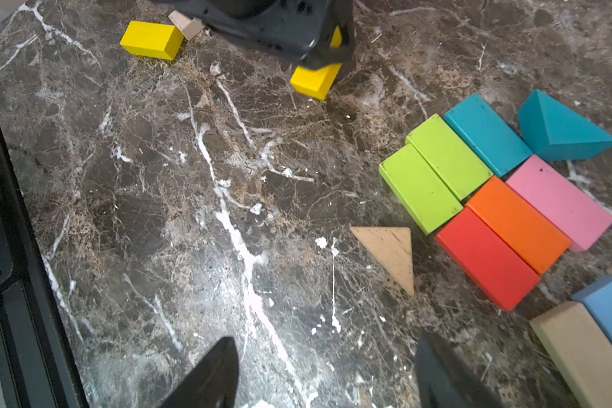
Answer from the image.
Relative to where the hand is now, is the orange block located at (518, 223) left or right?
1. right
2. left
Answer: 1. right
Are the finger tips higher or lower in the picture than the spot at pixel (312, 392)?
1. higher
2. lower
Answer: 1. higher
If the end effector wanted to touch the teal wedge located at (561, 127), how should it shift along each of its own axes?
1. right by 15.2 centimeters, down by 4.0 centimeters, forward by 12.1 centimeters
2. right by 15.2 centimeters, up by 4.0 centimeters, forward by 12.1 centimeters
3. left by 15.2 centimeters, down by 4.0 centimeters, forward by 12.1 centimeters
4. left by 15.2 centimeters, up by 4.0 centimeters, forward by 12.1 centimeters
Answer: 2. right by 15.2 centimeters, up by 4.0 centimeters, forward by 12.1 centimeters
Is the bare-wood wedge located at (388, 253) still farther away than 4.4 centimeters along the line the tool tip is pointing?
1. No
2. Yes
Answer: 2. Yes
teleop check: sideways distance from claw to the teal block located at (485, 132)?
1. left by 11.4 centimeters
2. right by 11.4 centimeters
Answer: 2. right by 11.4 centimeters
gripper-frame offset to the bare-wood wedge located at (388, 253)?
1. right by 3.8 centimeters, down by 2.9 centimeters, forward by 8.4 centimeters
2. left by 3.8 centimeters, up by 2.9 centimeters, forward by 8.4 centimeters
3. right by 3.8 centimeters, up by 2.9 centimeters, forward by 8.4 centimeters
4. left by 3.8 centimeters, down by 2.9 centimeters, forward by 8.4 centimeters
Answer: 1. right by 3.8 centimeters, down by 2.9 centimeters, forward by 8.4 centimeters
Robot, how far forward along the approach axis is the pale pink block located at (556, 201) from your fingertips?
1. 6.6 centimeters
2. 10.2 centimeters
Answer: 2. 10.2 centimeters
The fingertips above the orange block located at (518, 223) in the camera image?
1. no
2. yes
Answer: 1. no
